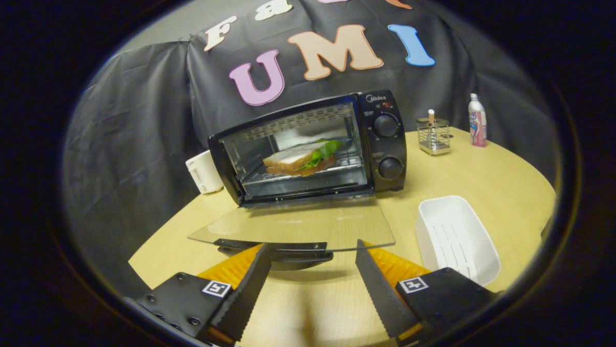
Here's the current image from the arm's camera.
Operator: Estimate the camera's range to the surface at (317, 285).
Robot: 162 millimeters
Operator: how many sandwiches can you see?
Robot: there is one sandwich.
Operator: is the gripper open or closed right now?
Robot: the gripper is open.
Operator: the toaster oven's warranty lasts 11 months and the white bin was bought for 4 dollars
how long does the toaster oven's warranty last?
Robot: 11 months
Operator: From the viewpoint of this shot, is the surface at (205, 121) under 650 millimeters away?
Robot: no
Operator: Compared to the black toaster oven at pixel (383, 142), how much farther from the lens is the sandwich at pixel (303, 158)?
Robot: 67 millimeters
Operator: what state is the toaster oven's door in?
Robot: open, folded down
